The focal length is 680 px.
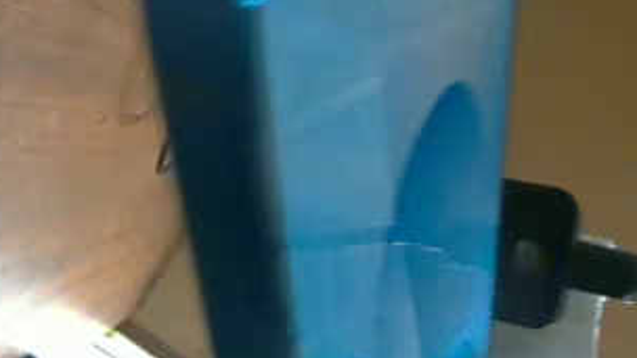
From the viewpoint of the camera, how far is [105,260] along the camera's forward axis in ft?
2.162

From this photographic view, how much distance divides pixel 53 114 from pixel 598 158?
27.13 inches

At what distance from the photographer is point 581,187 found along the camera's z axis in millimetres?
856

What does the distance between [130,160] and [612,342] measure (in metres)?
0.654

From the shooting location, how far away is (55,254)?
51.7 cm

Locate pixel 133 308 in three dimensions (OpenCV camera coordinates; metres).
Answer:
(-0.231, 0.166, 0.909)

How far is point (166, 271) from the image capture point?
955 millimetres

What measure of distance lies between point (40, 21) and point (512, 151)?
2.195 feet

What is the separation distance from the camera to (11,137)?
0.357 metres

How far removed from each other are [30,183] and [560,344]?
0.319 metres

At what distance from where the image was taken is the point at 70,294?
615 mm

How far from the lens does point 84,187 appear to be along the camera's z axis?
49.1 cm

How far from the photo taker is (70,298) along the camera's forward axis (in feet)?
2.046

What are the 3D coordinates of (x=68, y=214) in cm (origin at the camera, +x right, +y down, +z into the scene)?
(-16.7, 2.5, 49.3)

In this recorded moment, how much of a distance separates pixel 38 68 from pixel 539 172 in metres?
0.673

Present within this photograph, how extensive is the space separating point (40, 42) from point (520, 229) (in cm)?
23.8

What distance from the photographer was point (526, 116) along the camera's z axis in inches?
34.15

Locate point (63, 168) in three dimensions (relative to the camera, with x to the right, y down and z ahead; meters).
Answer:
(-0.151, -0.006, 0.438)
